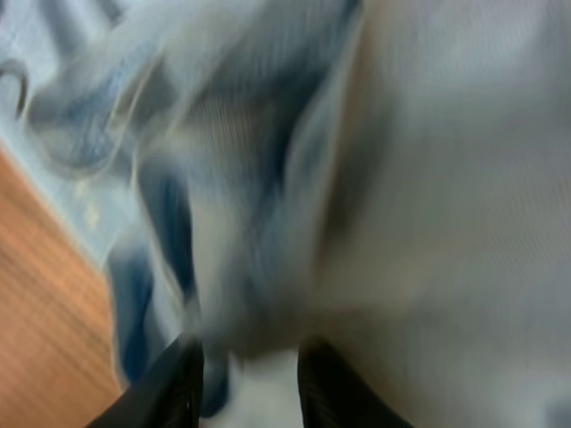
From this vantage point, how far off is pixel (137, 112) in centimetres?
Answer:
8.8cm.
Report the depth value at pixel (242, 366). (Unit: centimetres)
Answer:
13.1cm.
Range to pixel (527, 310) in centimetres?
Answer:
12.1cm.
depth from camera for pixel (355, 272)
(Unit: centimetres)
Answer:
12.3cm.
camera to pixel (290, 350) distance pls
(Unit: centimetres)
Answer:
13.1cm.
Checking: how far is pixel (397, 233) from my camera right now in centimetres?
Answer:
11.8cm.
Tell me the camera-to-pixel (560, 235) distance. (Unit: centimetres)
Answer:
11.6cm.
